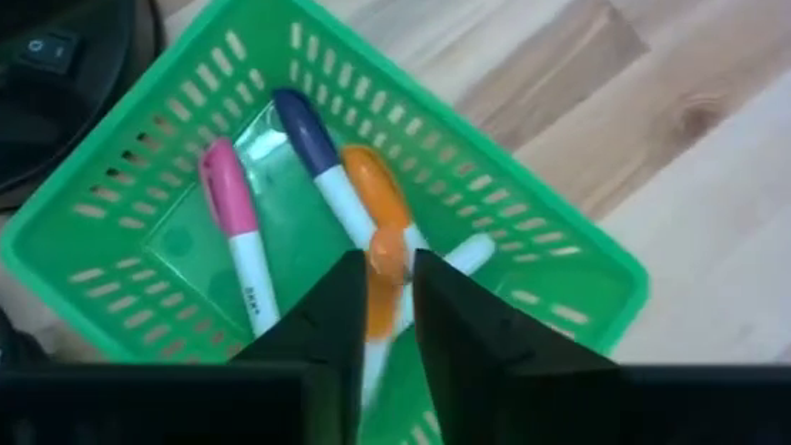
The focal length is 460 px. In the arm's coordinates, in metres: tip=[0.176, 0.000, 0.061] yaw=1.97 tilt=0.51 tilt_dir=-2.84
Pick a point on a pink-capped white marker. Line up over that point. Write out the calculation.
Pink-capped white marker: at (224, 181)
Where the gripper would land: (365, 271)
Error right in the picture ≈ -0.053 m
Error up in the picture ≈ 0.032 m
Picture right, in the arm's axes = (cos(yaw), sin(yaw)) = (cos(1.97), sin(1.97)) = (-0.389, 0.921)
Picture up, in the arm's axes = (-sin(yaw), cos(yaw)) = (-0.921, -0.389)
Move = error right × picture right + error up × picture up = -0.053 × (-0.389, 0.921) + 0.032 × (-0.921, -0.389) = (-0.009, -0.061) m
Target = tip + move = (0.176, 0.000) + (-0.009, -0.061) = (0.167, -0.061) m
Length of the move = √((-0.009)² + (-0.061)²) = 0.062 m
Lined up to begin with (within 0.02 m)? 0.062 ≥ 0.02, so no
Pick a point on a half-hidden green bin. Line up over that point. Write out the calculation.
Half-hidden green bin: at (113, 243)
Where the gripper would land: (365, 271)
Error right in the picture ≈ -0.088 m
Error up in the picture ≈ 0.009 m
Picture right, in the arm's axes = (cos(yaw), sin(yaw)) = (cos(1.97), sin(1.97)) = (-0.389, 0.921)
Picture up, in the arm's axes = (-sin(yaw), cos(yaw)) = (-0.921, -0.389)
Move = error right × picture right + error up × picture up = -0.088 × (-0.389, 0.921) + 0.009 × (-0.921, -0.389) = (0.026, -0.085) m
Target = tip + move = (0.176, 0.000) + (0.026, -0.085) = (0.202, -0.085) m
Length of the move = √(0.026² + (-0.085)²) = 0.089 m
Lined up to begin with (within 0.02 m)? 0.089 ≥ 0.02, so no
